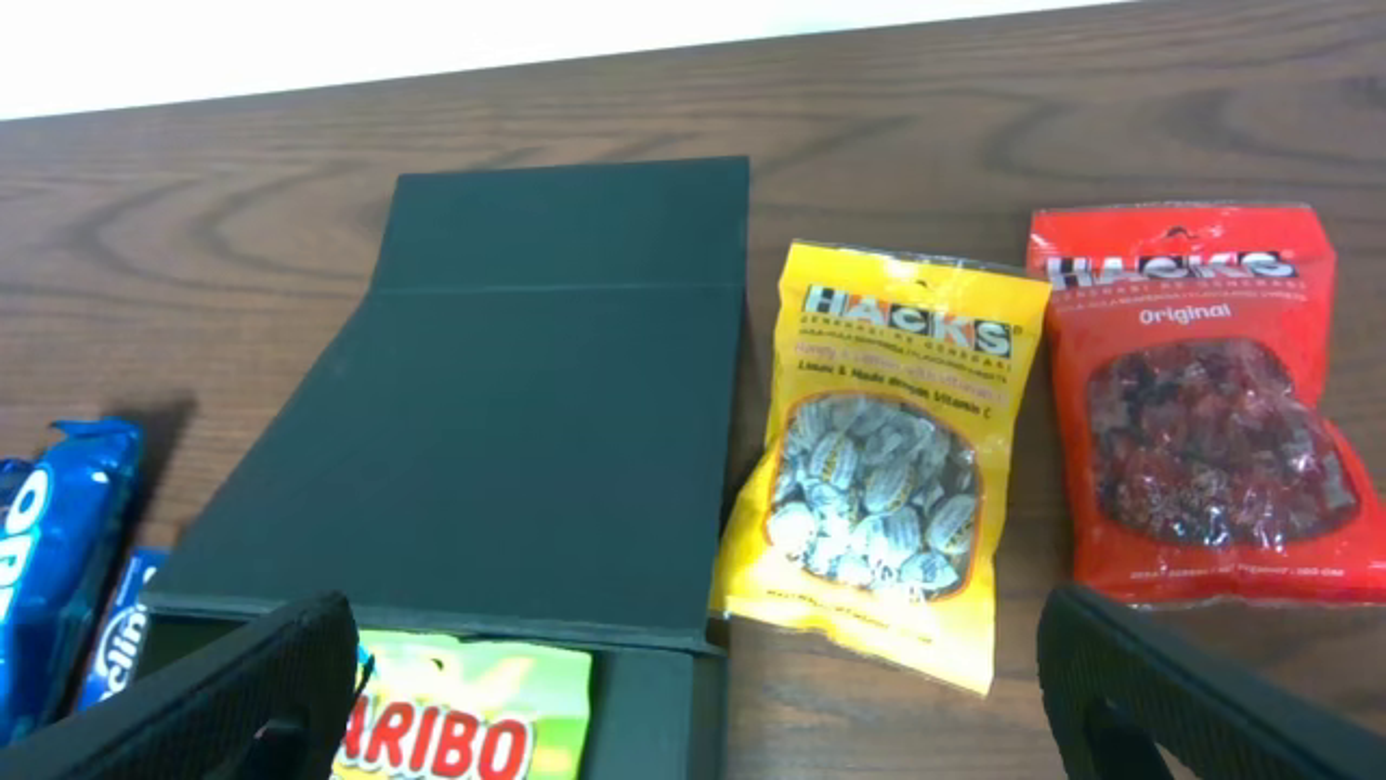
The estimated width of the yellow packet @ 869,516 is 3.7 in.
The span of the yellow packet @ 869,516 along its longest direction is 6.6 in.
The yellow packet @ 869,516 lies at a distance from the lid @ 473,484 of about 5.9 in.
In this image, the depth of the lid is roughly 10.3 in.
